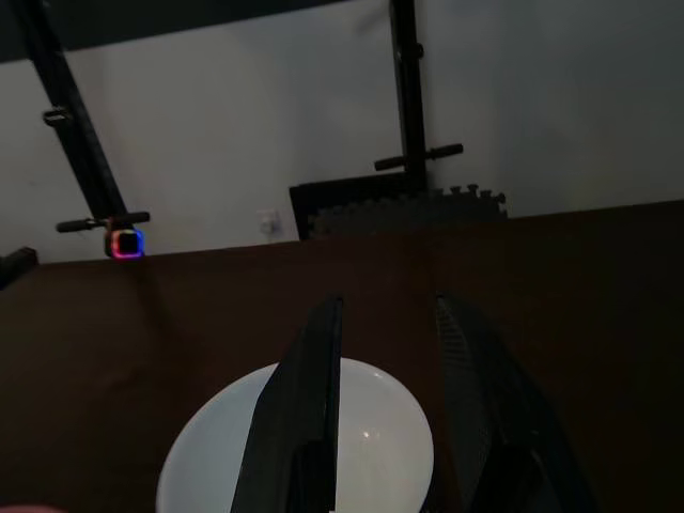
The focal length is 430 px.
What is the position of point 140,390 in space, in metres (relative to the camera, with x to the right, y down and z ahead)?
(-0.169, 0.118, 0.362)

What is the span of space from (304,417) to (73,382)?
1.336ft

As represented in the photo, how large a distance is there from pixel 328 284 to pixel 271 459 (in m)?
0.405

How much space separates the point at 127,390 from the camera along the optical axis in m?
0.365

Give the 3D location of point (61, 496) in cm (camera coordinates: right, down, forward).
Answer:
(-18.3, 16.1, 28.2)

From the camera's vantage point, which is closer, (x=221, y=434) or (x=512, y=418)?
(x=512, y=418)

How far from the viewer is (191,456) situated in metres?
0.246

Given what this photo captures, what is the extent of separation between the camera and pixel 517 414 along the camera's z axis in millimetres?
69

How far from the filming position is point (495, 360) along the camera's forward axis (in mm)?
81

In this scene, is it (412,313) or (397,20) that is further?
(397,20)

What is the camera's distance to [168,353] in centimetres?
40.3

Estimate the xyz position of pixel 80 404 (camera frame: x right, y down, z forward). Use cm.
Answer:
(-21.8, 12.9, 35.9)

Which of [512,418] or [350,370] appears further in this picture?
[350,370]

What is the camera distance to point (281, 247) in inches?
22.47

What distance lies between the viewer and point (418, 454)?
23.2cm

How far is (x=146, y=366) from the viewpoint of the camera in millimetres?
392

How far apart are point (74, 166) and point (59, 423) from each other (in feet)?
2.770

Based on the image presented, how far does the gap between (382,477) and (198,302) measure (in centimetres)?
30.8

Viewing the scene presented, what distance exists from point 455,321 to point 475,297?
0.329m

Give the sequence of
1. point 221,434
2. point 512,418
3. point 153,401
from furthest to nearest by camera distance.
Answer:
1. point 153,401
2. point 221,434
3. point 512,418

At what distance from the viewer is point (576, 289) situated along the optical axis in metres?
0.395

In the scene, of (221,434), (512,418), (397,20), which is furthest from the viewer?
(397,20)

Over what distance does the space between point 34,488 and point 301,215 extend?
43.88 inches
